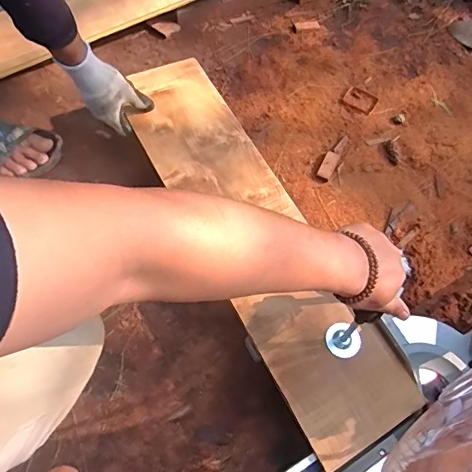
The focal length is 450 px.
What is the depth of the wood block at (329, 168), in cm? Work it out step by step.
Endpoints: (335, 153), (321, 179)
Actual size ≈ 6.0 cm
Size in pixels = √((335 − 321)² + (179 − 153)²) = 30 px
Depth = focal length × actual size / size in pixels = 450 × 6.0 / 30 = 90.0 cm
